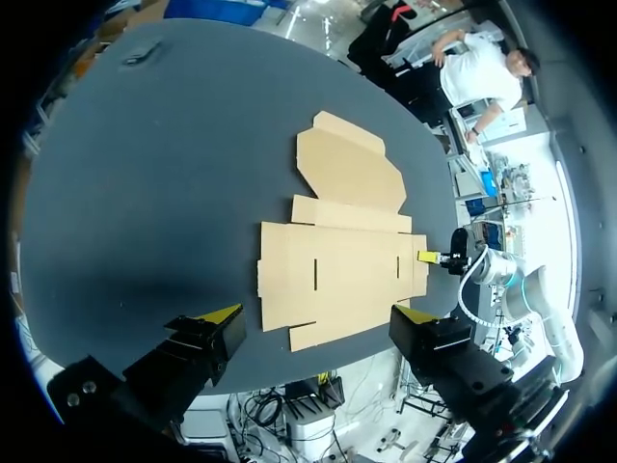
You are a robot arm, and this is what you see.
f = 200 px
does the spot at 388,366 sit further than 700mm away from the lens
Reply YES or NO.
YES.
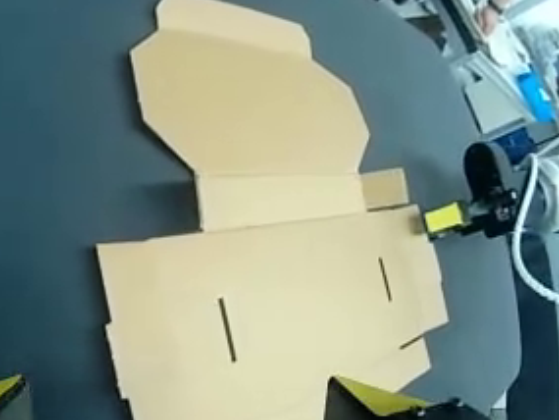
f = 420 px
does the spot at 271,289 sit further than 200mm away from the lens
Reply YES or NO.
YES.
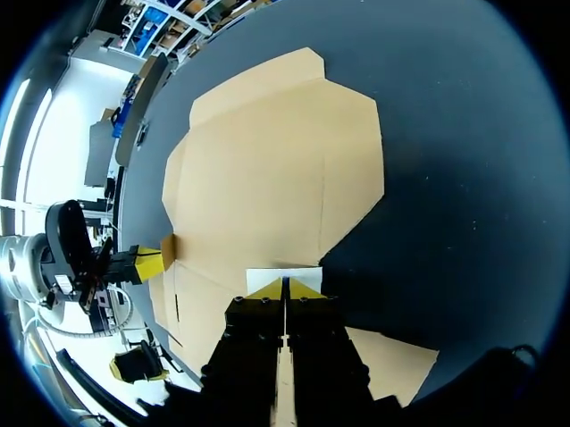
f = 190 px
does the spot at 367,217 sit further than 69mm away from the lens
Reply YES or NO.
YES.
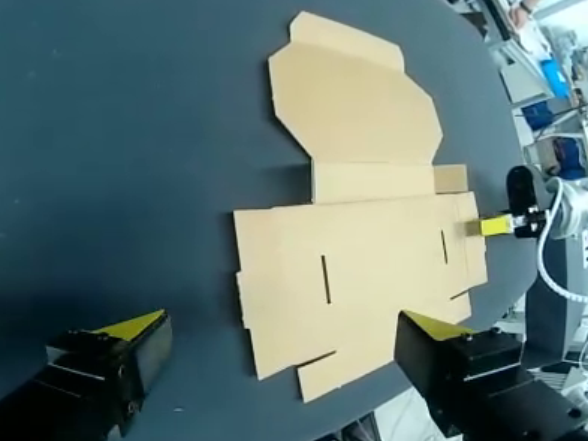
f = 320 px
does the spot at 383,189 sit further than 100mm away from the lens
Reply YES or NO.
YES.
